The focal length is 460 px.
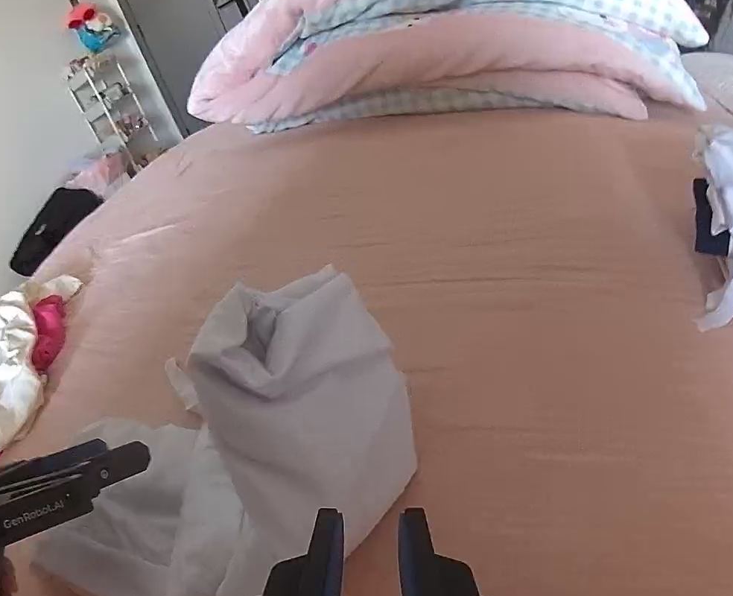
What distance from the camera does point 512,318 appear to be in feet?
1.06

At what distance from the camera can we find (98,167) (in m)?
2.01

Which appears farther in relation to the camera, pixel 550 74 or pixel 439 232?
pixel 550 74

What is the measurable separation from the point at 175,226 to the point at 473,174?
474 mm

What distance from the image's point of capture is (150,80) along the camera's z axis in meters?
2.61

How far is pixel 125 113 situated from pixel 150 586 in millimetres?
2797

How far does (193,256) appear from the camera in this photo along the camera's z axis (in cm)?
58.5

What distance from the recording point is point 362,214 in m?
0.53

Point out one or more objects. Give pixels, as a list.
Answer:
- pale grey garment (301,407)

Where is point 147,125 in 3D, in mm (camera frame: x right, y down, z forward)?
(-1313, -1129, 2480)

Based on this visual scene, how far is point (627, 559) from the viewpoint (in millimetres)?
166

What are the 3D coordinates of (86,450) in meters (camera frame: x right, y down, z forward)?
(-0.177, 0.085, 0.237)

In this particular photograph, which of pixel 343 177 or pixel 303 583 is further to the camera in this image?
pixel 343 177

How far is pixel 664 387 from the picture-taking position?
23.8cm

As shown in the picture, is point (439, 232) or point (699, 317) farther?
point (439, 232)

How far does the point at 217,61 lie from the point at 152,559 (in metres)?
0.88

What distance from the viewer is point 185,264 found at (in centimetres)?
57.4

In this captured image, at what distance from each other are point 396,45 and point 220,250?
1.461 feet
